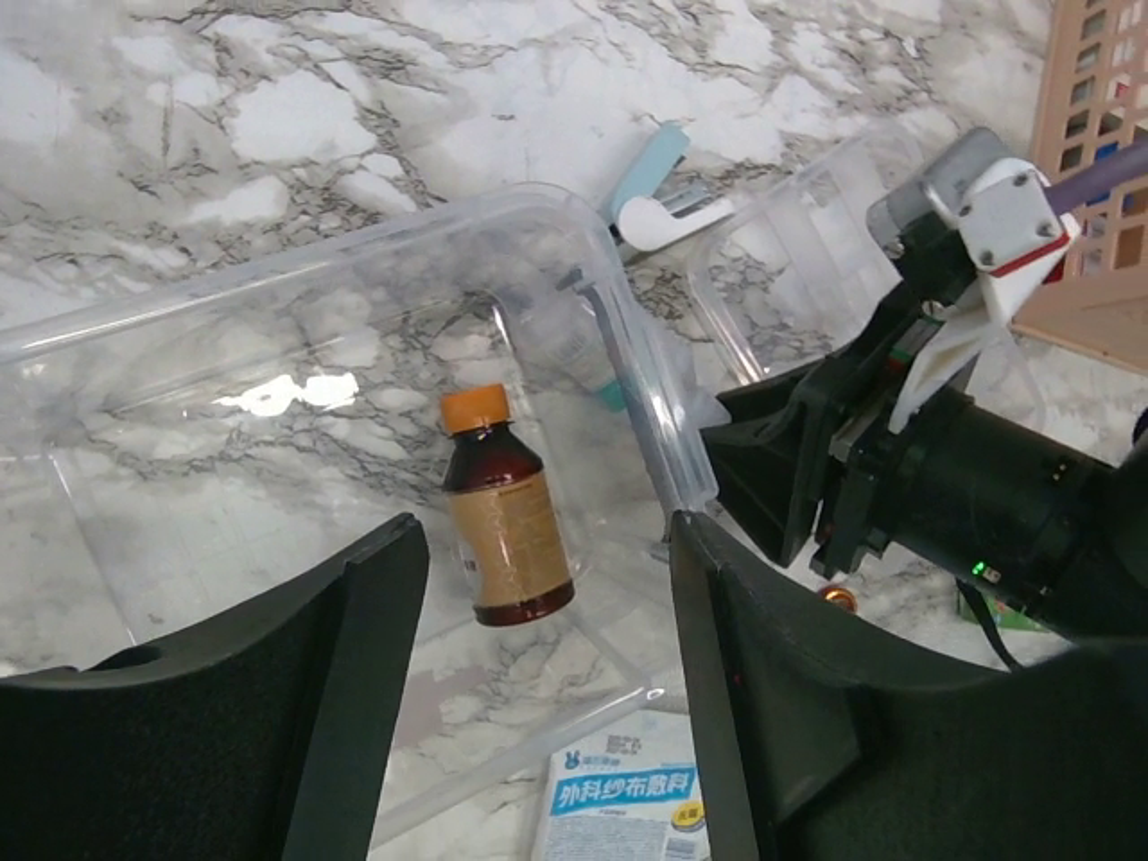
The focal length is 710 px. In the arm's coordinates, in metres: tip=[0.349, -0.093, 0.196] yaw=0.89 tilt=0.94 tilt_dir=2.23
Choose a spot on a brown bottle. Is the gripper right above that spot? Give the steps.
Brown bottle: at (495, 488)
Where the gripper would land: (452, 495)
Gap right in the image: about 0.016 m
Gap up in the image: about 0.003 m
Image right, in the arm's axes = (cos(yaw), sin(yaw)) = (cos(0.89), sin(0.89)) = (0.629, 0.777)
Image up, in the arm's axes = (-sin(yaw), cos(yaw)) = (-0.777, 0.629)
Move = gap right * image right + gap up * image up = 0.016 * (0.629, 0.777) + 0.003 * (-0.777, 0.629) = (0.008, 0.014) m
New position = tip + move = (0.349, -0.093) + (0.008, 0.014) = (0.357, -0.079) m
Distance to move = sqrt(0.008^2 + 0.014^2) = 0.016 m
Lined up (within 0.02 m)? 0.016 < 0.02, so yes
